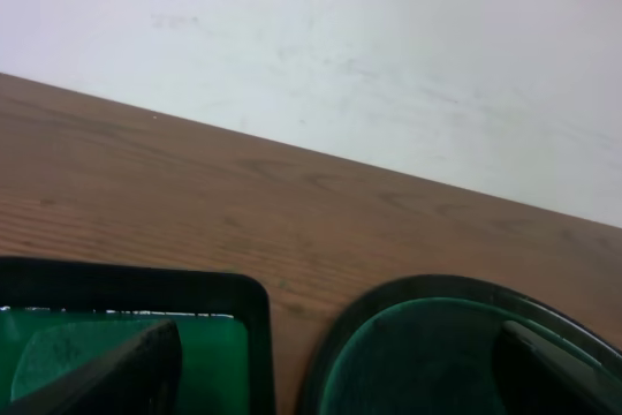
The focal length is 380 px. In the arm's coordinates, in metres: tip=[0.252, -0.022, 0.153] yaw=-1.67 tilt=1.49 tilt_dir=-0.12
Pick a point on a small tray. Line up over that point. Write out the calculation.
Small tray: at (260, 334)
Going straight down, the gripper lands: below the picture
Error right in the picture ~ -0.010 m
Error up in the picture ~ 0.114 m
Picture right, in the arm's axes = (cos(yaw), sin(yaw)) = (cos(-1.67), sin(-1.67)) = (-0.099, -0.995)
Picture up, in the arm's axes = (-sin(yaw), cos(yaw)) = (0.995, -0.099)
Move = error right * picture right + error up * picture up = -0.010 * (-0.099, -0.995) + 0.114 * (0.995, -0.099) = (0.114, -0.001) m
Target = tip + move = (0.252, -0.022) + (0.114, -0.001) = (0.366, -0.023) m
Length of the move = sqrt(0.114**2 + (-0.001)**2) = 0.114 m
Already lined up (within 0.02 m)? 0.114 >= 0.02, so no
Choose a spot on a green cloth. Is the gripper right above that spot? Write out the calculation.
Green cloth: at (59, 352)
Going straight down, the gripper lands: below the picture
Error right in the picture ~ -0.117 m
Error up in the picture ~ 0.070 m
Picture right, in the arm's axes = (cos(yaw), sin(yaw)) = (cos(-1.67), sin(-1.67)) = (-0.099, -0.995)
Picture up, in the arm's axes = (-sin(yaw), cos(yaw)) = (0.995, -0.099)
Move = error right * picture right + error up * picture up = -0.117 * (-0.099, -0.995) + 0.070 * (0.995, -0.099) = (0.081, 0.109) m
Target = tip + move = (0.252, -0.022) + (0.081, 0.109) = (0.333, 0.087) m
Length of the move = sqrt(0.081**2 + 0.109**2) = 0.136 m
Lined up (within 0.02 m)? 0.136 >= 0.02, so no
